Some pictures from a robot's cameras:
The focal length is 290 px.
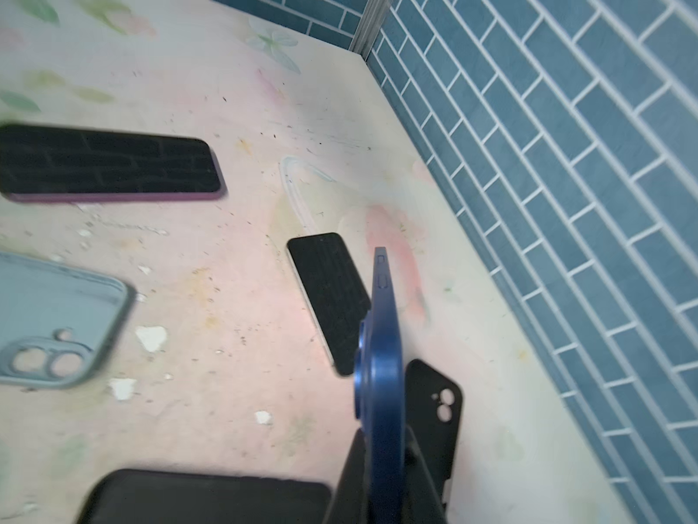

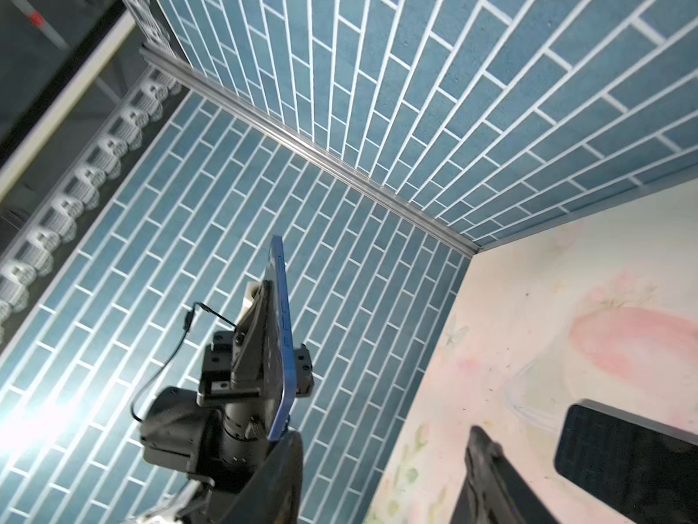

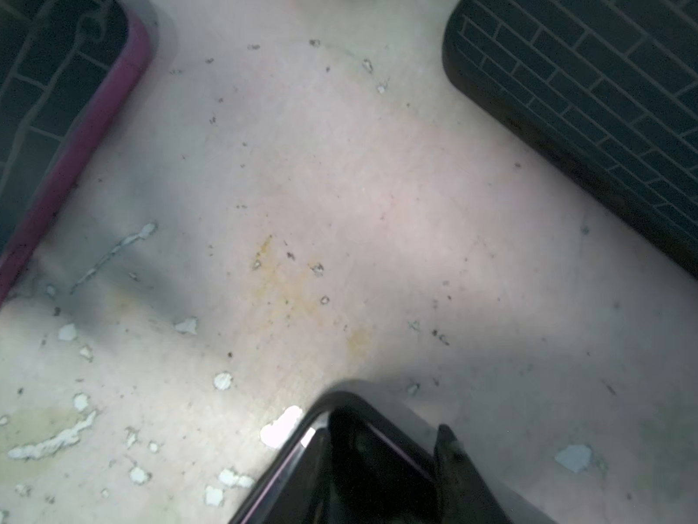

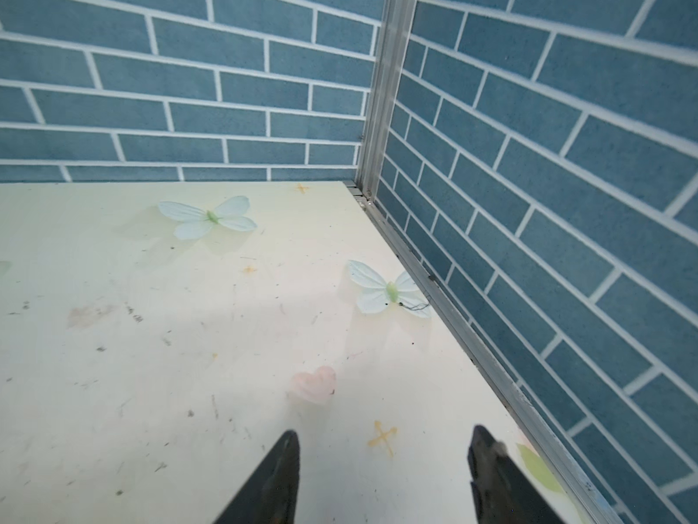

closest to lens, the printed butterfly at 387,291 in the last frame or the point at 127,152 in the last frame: printed butterfly at 387,291 in the last frame
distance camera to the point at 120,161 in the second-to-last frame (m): 0.12
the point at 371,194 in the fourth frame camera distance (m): 0.58
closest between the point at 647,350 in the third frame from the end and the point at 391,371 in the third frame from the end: point at 647,350 in the third frame from the end
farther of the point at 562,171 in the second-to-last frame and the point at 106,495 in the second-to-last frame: point at 106,495 in the second-to-last frame
